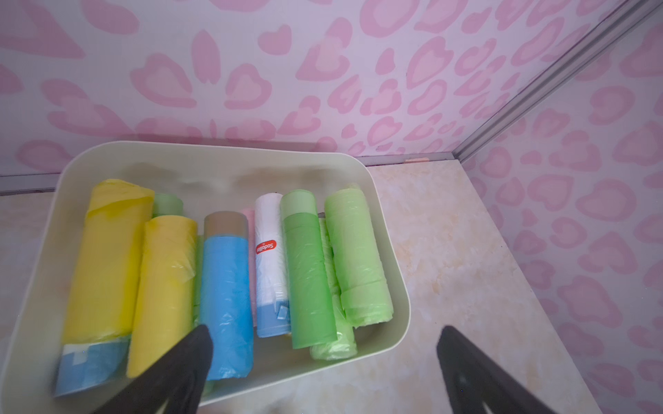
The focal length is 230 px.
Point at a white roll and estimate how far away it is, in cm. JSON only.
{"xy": [270, 258], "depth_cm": 25.1}
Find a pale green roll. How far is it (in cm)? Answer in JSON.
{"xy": [359, 258], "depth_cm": 23.5}
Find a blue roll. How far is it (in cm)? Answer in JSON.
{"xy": [226, 304], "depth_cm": 22.1}
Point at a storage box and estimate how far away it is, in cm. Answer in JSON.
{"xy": [215, 158], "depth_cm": 30.6}
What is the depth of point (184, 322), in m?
0.211
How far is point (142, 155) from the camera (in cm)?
27.5
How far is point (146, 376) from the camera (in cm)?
6.7
